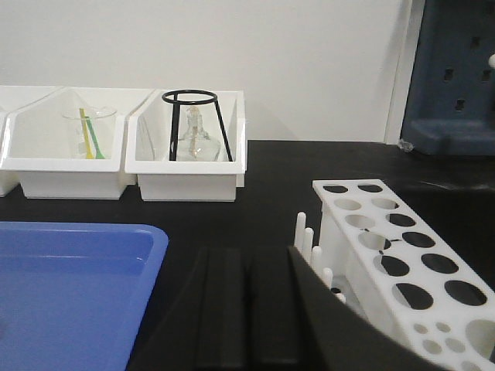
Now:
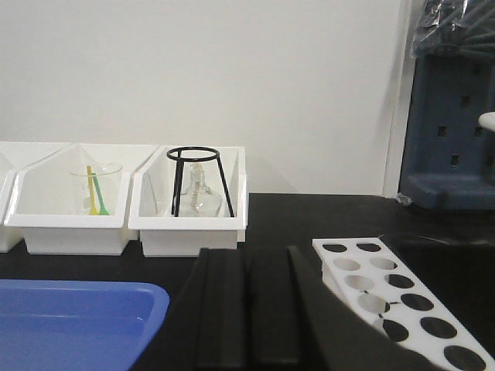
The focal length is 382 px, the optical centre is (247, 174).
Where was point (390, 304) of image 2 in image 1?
[391, 242]
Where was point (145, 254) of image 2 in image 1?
[144, 198]
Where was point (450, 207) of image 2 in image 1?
[452, 153]
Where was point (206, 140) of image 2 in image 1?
[204, 84]
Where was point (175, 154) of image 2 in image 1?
[171, 97]
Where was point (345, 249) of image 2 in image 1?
[346, 190]
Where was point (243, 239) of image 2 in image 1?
[242, 185]
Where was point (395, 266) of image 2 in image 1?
[397, 206]
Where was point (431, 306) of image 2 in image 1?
[433, 243]
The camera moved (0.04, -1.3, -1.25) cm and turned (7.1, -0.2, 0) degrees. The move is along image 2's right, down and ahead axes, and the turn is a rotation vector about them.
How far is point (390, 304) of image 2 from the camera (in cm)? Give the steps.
Match in image 1: (391, 242)
Lens distortion: small
Without the rotation = (391, 242) rotated by (-7.1, 0.2, 0) degrees = (397, 292)
Disparity in y = 292 − 304 = -12 px
Pixels from centre = 292 − 174 = 118 px
Depth = (focal length × move down − pixels from centre × move ahead) ÷ disparity = (382 × (-1.3) − 118 × (-1.25)) ÷ (-12) = (-496.6 − (-147.5)) ÷ (-12) = -349.1 ÷ (-12) = 29.1 cm
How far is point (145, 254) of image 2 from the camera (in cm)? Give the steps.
Match in image 1: (144, 198)
Lens distortion: small
Without the rotation = (144, 198) rotated by (-7.1, 0.2, 0) degrees = (144, 246)
Disparity in y = 246 − 254 = -8 px, too small to triangulate
Estimated depth ≈ 54.1 cm
